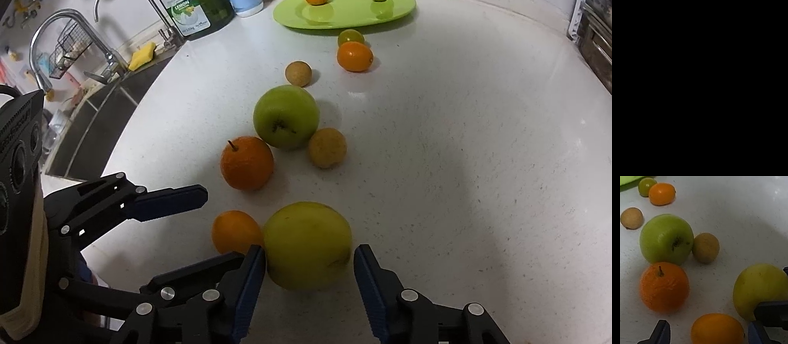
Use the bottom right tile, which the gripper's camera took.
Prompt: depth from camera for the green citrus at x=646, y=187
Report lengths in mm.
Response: Roughly 247 mm.

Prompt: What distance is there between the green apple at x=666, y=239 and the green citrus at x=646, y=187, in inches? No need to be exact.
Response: Looks like 6 in.

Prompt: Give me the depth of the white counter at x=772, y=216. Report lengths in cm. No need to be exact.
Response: The depth is 25 cm.

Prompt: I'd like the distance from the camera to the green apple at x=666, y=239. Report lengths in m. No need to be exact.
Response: 0.15 m or so.

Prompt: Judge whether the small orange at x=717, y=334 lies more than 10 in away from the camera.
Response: No

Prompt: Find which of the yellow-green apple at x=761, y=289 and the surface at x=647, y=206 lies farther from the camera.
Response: The surface at x=647, y=206, by depth.

